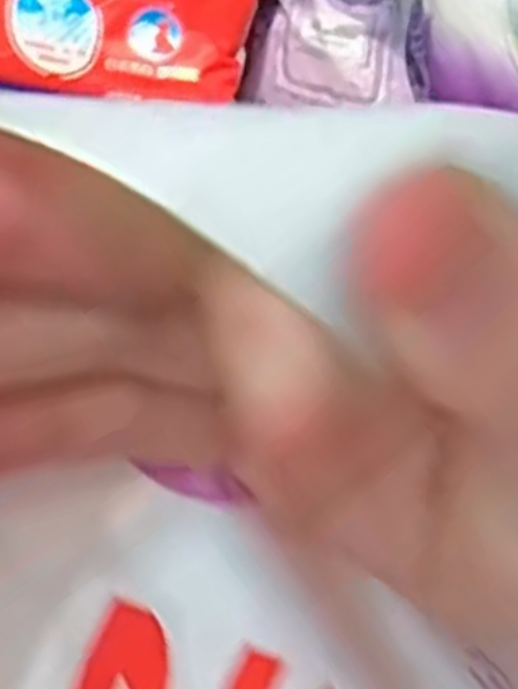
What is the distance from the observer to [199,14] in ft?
2.32

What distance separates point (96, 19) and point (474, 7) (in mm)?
256

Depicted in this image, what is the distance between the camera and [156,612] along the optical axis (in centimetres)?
13.2

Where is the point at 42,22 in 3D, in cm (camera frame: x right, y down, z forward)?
(-14.3, -21.7, 71.7)

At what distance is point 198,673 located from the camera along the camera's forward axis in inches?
5.26

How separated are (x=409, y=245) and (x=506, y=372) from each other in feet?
0.05

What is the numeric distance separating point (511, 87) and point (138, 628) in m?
0.56

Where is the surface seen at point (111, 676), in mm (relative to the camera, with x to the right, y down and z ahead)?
(-18, 42, 129)

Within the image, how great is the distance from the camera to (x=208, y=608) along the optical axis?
13.5cm

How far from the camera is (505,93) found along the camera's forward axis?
2.066 feet

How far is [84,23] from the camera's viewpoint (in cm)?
71.1

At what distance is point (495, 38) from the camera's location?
619 millimetres

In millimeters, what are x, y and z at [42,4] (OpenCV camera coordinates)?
(-142, -228, 713)

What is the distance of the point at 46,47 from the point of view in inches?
28.47

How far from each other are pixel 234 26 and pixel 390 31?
0.11 meters

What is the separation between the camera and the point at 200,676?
13.4 centimetres

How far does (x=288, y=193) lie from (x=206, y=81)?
0.65 meters
